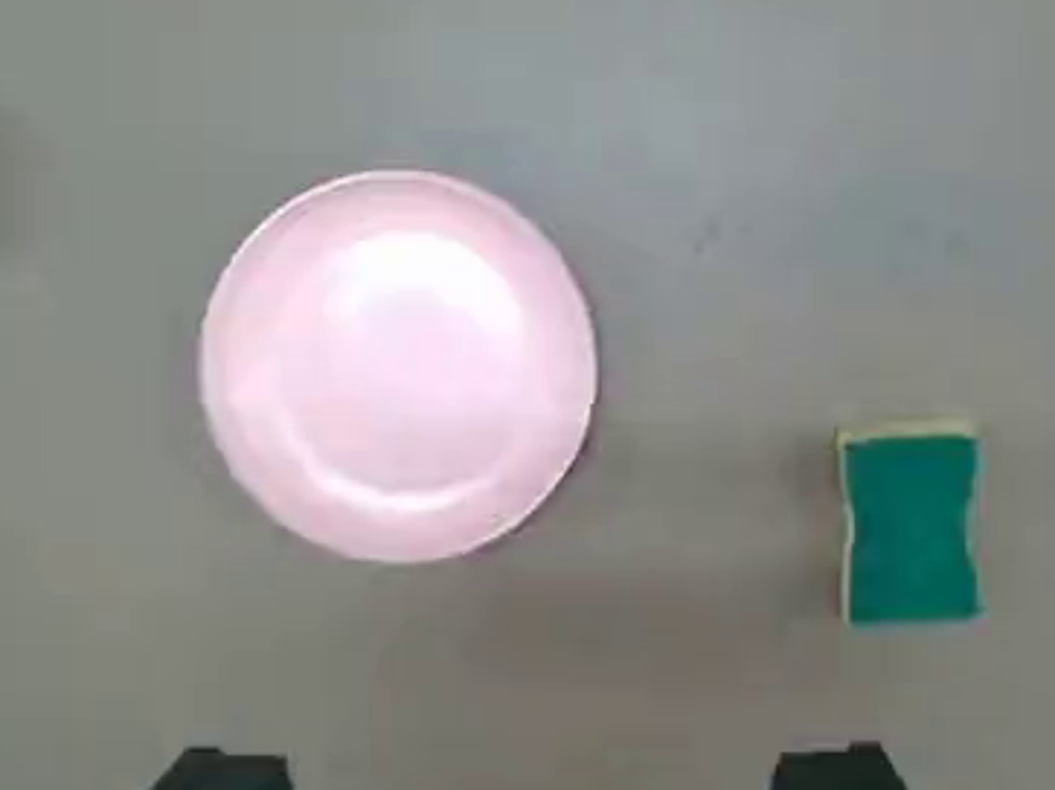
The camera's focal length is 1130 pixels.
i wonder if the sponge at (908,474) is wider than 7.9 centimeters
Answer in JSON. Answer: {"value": false}
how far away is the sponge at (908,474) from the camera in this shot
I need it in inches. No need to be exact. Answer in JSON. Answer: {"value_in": 22}
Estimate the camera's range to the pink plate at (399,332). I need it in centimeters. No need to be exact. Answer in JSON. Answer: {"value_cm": 59}
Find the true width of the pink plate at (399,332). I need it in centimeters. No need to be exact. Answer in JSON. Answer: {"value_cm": 20}
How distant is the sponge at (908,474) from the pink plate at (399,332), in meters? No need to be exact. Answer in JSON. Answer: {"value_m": 0.27}
